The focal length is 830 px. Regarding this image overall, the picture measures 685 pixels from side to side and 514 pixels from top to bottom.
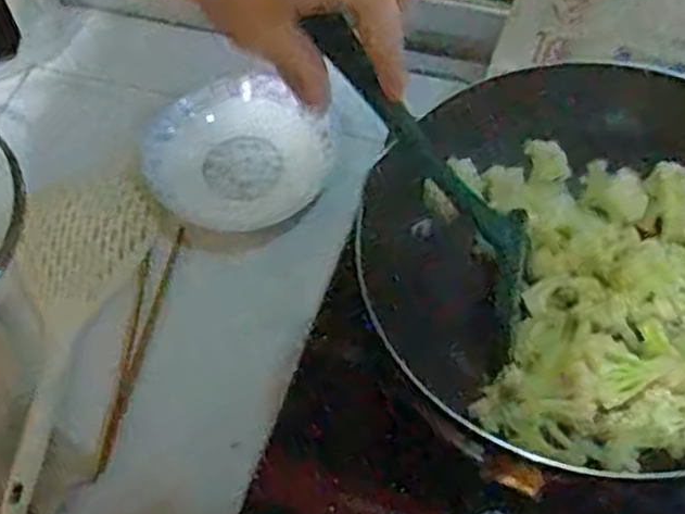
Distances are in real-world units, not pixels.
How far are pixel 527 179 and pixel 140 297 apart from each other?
1.150ft

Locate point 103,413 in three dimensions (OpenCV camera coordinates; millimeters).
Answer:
(-200, 131, 684)

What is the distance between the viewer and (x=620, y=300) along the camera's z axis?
1.690ft

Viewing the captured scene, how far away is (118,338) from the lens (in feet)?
2.329

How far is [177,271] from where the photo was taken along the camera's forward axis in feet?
2.450

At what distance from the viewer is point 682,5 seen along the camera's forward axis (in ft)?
2.413

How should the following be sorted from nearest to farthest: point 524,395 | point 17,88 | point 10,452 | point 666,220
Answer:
point 524,395, point 666,220, point 10,452, point 17,88

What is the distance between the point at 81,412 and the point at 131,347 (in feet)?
0.225

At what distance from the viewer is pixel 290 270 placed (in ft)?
2.452

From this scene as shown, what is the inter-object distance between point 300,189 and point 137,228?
157 millimetres

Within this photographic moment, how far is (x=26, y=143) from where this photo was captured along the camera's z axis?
2.794ft

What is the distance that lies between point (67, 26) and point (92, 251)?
31.2 cm

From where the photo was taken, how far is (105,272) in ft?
2.372

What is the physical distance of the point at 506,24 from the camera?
2.590 feet

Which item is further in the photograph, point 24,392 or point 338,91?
point 338,91

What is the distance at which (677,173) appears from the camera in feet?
1.837

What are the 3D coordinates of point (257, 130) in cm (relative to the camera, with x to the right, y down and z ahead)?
(-8.3, -12.3, 80.8)

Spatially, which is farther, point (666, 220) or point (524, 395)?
point (666, 220)

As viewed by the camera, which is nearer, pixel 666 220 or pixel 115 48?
pixel 666 220

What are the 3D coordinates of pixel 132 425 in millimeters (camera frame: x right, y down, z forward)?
(-174, 140, 679)

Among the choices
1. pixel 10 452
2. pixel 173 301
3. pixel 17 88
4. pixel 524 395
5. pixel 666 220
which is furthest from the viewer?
pixel 17 88

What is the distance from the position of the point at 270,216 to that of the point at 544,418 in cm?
37.2

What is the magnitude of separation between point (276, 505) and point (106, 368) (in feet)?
0.720
